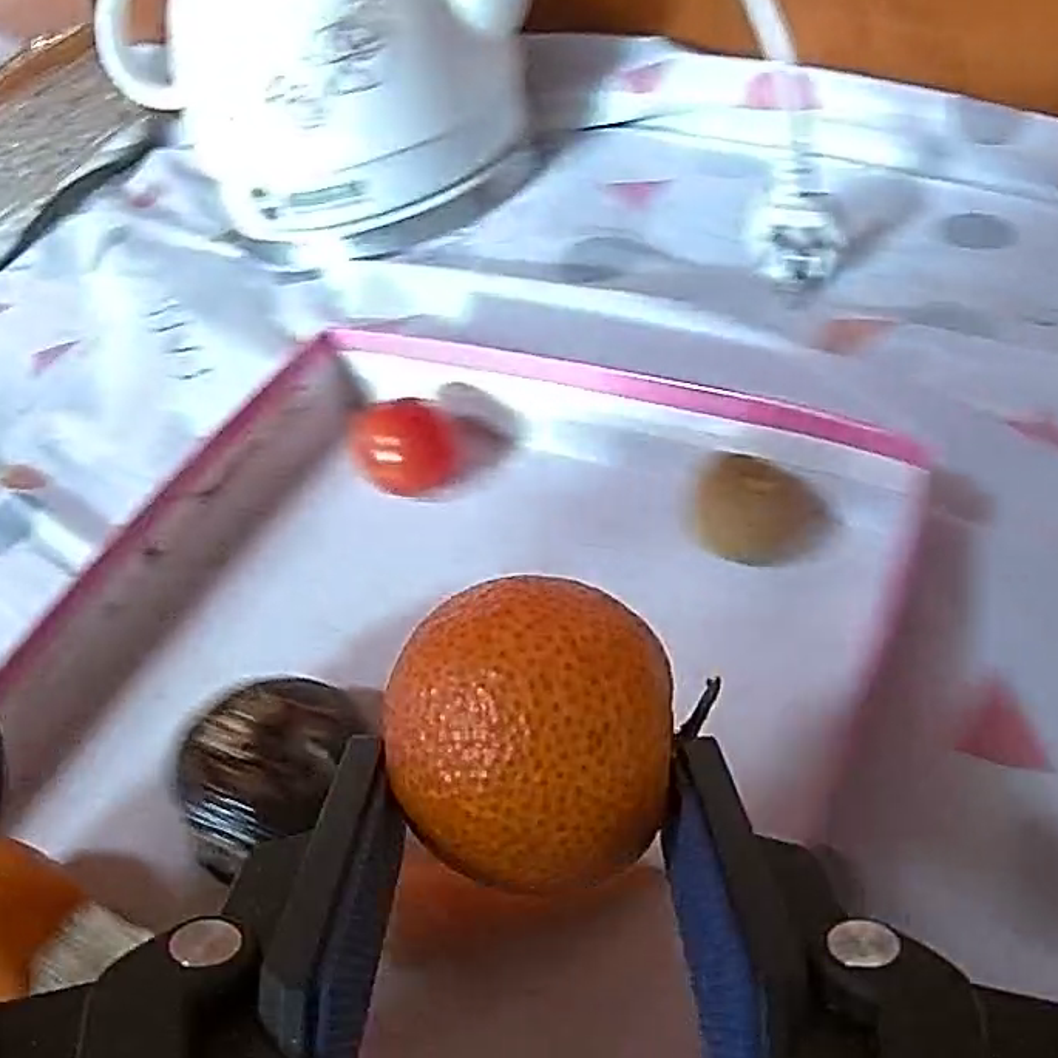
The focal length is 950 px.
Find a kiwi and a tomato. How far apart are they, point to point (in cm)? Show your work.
Kiwi: at (760, 513), depth ≈ 21.7 cm
Tomato: at (399, 444), depth ≈ 26.0 cm
Gap across the image ≈ 9.1 cm
Depth gap = 26.0 - 21.7 = 4.3 cm
Distance = √(gap across the image² + depth gap²) = √(9.1² + 4.3²) = 10.1 cm
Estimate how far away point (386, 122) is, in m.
0.351
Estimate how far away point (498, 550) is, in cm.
25.0
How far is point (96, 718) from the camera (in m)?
0.234
